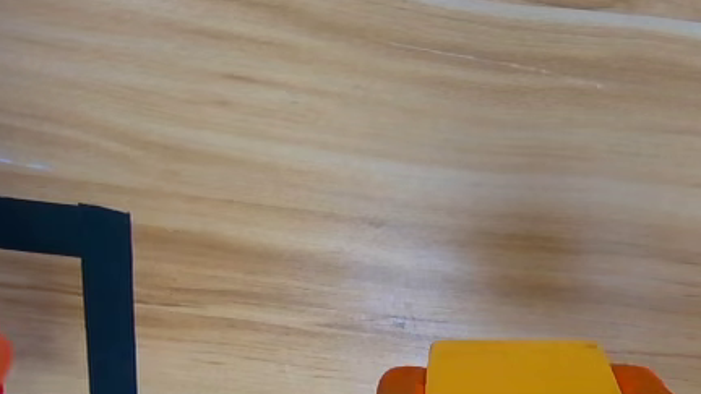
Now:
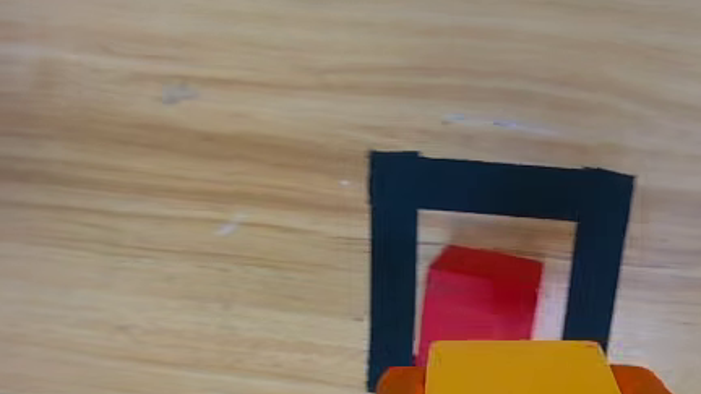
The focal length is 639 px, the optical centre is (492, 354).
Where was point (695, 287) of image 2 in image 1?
[210, 326]
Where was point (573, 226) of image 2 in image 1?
[80, 262]
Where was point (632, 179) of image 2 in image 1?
[128, 216]
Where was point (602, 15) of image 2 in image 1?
[68, 53]
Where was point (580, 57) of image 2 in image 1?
[54, 94]
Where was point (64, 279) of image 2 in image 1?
out of view
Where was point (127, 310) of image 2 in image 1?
out of view
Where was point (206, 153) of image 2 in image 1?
out of view
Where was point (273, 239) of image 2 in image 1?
out of view
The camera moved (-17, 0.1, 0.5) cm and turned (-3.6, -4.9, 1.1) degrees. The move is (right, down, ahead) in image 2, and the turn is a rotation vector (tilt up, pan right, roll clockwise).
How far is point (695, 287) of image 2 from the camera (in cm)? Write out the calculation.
Same point in image 1: (210, 326)
Lens distortion: small
With the camera's turn undone = (210, 326) rotated by (3.6, 4.9, -1.1) degrees = (271, 292)
Parallax in x = 271 - 695 = -424 px
Pixels from centre = 271 - 492 = -221 px
Depth = (focal length * move right - pixels from centre * move ahead) / parallax = (639 * (-17) - (-221) * 0.5) / (-424) = (-10863 - (-110.5)) / (-424) = -10752.5 / (-424) = 25.4 cm
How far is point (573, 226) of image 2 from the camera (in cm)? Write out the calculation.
Same point in image 1: (80, 262)
Lens distortion: small
With the camera's turn undone = (80, 262) rotated by (3.6, 4.9, -1.1) degrees = (148, 233)
Parallax in x = 148 - 573 = -425 px
Pixels from centre = 148 - 492 = -344 px
Depth = (focal length * move right - pixels from centre * move ahead) / parallax = (639 * (-17) - (-344) * 0.5) / (-425) = (-10863 - (-172)) / (-425) = -10691 / (-425) = 25.2 cm
